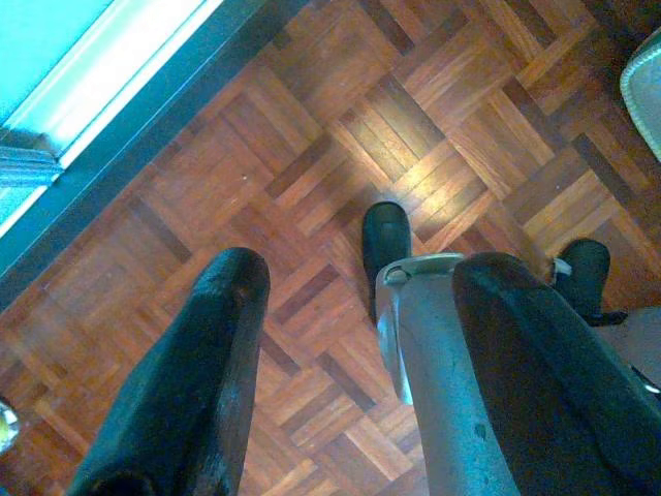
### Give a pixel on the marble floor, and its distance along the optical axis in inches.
Marble floor not found

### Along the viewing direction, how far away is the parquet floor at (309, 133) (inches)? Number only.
24

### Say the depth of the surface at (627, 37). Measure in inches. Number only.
22

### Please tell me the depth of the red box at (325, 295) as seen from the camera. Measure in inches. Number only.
Not in the image

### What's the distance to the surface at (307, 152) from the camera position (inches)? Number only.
24

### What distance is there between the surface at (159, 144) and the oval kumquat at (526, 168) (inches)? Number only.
Not in frame

